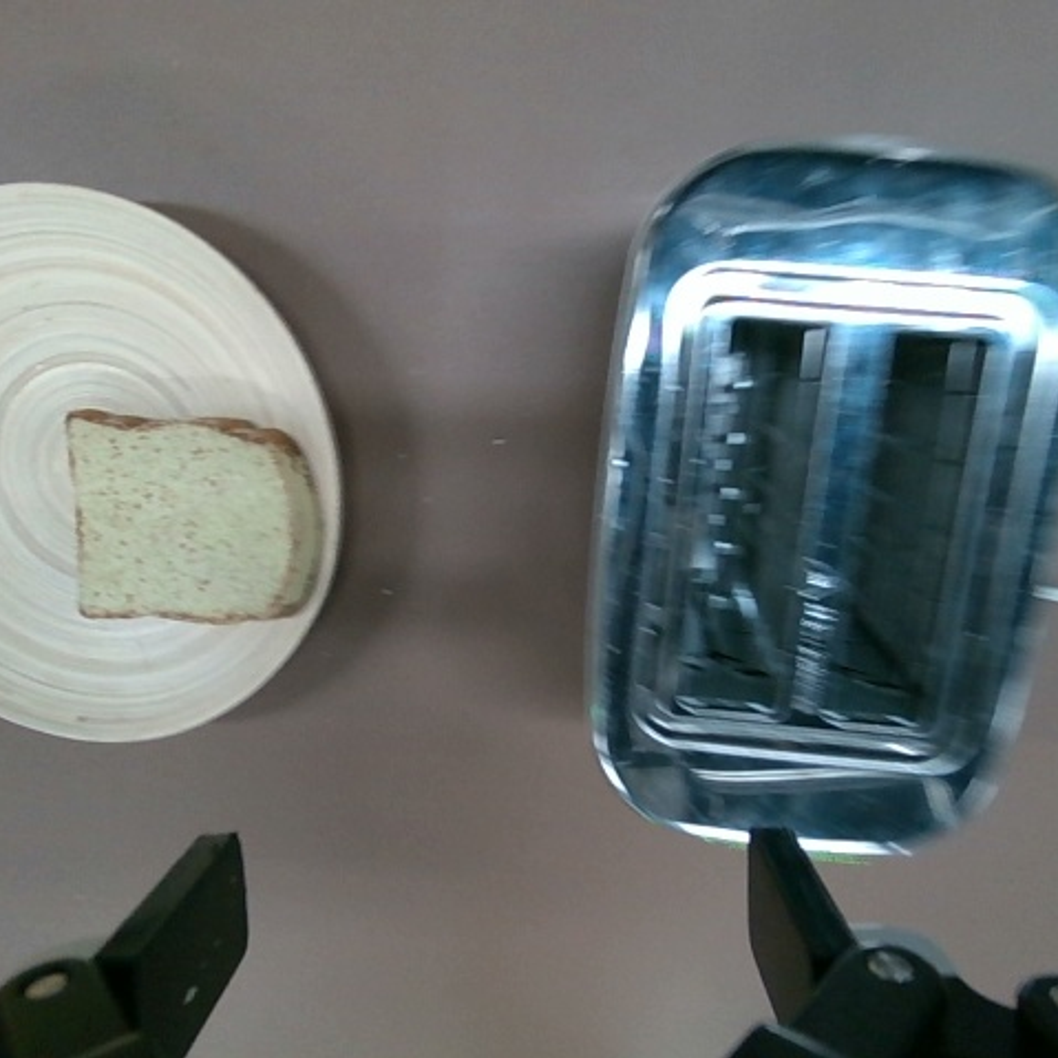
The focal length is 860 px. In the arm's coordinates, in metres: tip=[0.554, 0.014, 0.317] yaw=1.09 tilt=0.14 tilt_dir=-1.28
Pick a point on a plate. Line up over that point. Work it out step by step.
Plate: pixel (14, 308)
Where the gripper would land: (588, 516)
Gap right in the picture ≈ -0.309 m
Gap up in the picture ≈ 0.116 m
Picture right, in the arm's axes = (cos(yaw), sin(yaw)) = (cos(1.09), sin(1.09)) = (0.462, 0.887)
Picture up, in the arm's axes = (-sin(yaw), cos(yaw)) = (-0.887, 0.462)
Move = gap right × picture right + gap up × picture up = -0.309 × (0.462, 0.887) + 0.116 × (-0.887, 0.462) = (-0.246, -0.220) m
Target = tip + move = (0.554, 0.014) + (-0.246, -0.220) = (0.308, -0.206) m
Distance to move = √((-0.246)² + (-0.220)²) = 0.330 m
Already lined up (within 0.02 m)? 0.330 ≥ 0.02, so no
